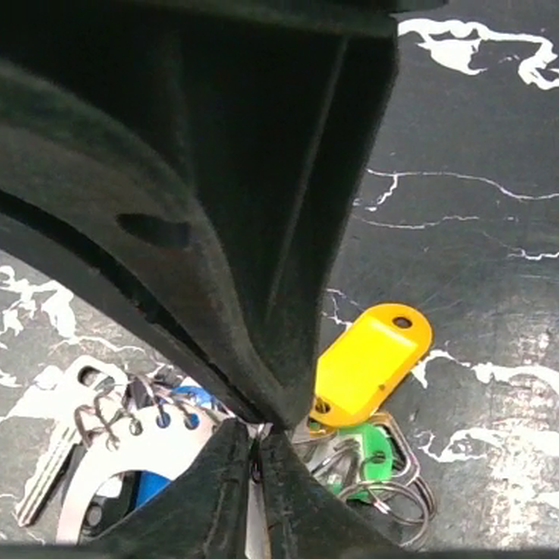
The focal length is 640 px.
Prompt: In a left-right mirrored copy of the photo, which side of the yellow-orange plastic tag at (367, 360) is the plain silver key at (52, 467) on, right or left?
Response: right

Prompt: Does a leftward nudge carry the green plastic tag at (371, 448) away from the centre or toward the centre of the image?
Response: toward the centre

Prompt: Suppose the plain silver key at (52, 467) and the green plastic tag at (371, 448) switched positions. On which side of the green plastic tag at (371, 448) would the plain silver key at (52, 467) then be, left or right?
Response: right

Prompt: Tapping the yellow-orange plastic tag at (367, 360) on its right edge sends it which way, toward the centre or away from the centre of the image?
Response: toward the centre

